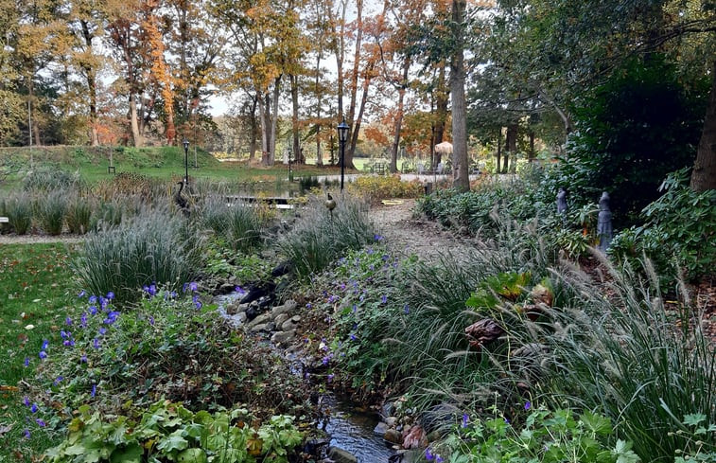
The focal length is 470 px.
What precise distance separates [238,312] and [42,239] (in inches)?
200

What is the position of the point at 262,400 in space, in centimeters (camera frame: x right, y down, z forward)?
(-51, 90, 250)

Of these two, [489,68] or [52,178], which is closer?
[489,68]

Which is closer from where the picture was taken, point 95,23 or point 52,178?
point 52,178

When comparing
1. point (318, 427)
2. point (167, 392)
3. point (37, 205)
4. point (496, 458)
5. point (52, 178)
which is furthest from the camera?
point (52, 178)

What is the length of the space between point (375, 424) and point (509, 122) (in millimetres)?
26565

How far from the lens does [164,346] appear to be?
2379 millimetres

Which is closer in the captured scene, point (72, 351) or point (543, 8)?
point (72, 351)

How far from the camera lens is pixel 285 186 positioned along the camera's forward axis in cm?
1723

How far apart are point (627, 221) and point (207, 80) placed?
2503cm

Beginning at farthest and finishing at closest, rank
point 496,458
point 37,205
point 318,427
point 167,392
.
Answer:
1. point 37,205
2. point 318,427
3. point 167,392
4. point 496,458

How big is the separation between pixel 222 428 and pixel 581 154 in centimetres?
546

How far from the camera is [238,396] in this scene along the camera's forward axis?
252cm

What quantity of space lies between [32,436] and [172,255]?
7.33ft

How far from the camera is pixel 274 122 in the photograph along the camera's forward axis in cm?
2570

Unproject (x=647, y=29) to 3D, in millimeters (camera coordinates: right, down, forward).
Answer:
(2877, -2003, 4699)

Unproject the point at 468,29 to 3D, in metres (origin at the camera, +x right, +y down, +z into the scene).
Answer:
(2.08, -3.79, 8.88)

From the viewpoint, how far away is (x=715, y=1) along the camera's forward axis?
4.20 metres

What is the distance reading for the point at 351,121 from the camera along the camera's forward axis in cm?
2772

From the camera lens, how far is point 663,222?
3.93m

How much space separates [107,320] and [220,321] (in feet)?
1.98

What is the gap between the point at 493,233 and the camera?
22.0 ft

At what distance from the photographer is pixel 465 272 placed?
9.95 ft
